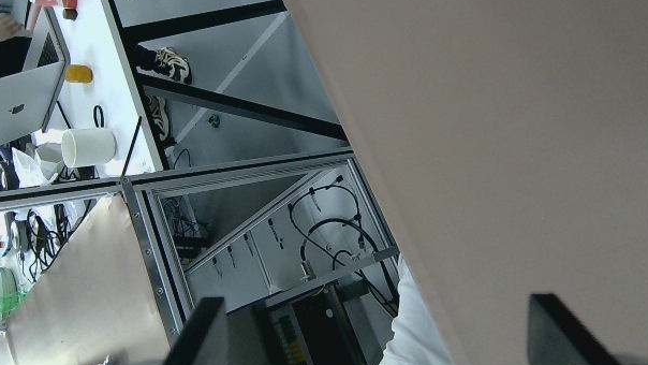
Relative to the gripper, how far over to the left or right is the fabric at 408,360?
Right 64 mm.
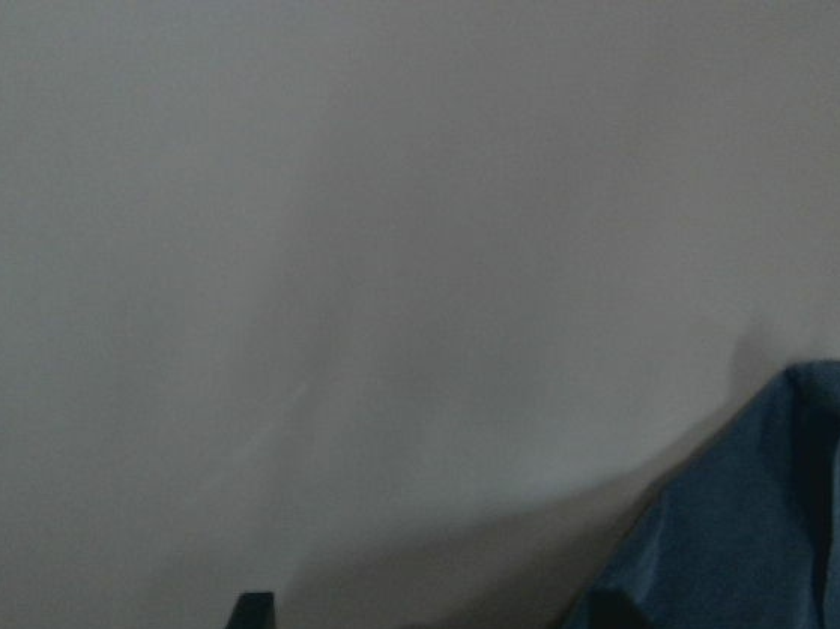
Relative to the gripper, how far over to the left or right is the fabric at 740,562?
Right 119 mm.
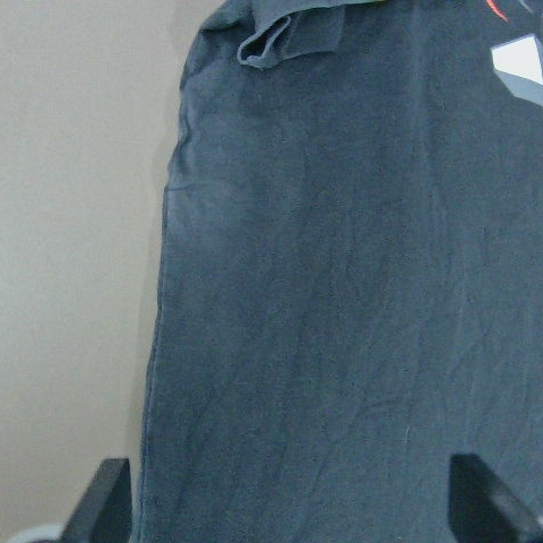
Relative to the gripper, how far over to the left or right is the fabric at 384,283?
Right 63 mm.
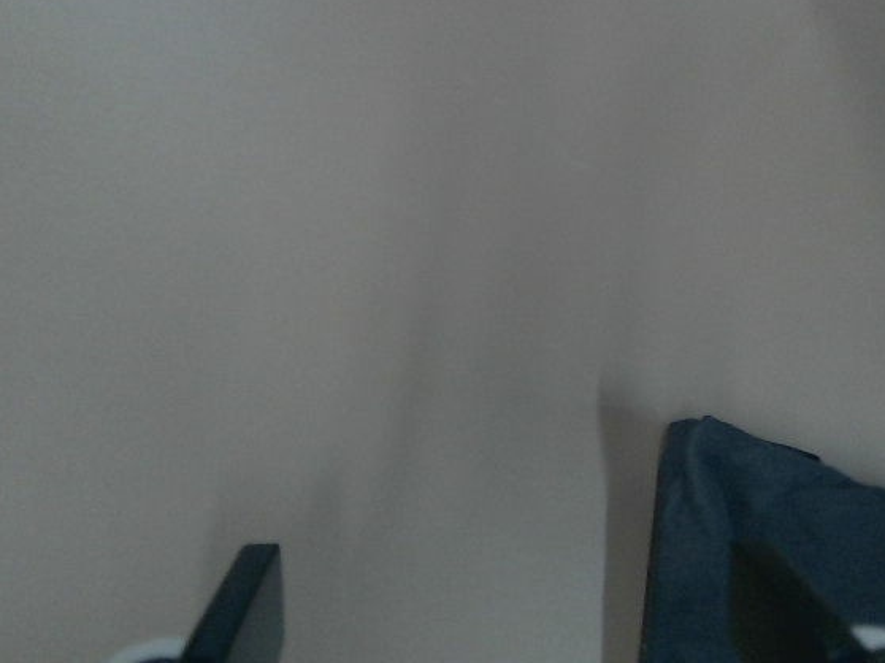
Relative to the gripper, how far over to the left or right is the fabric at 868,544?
Right 132 mm.
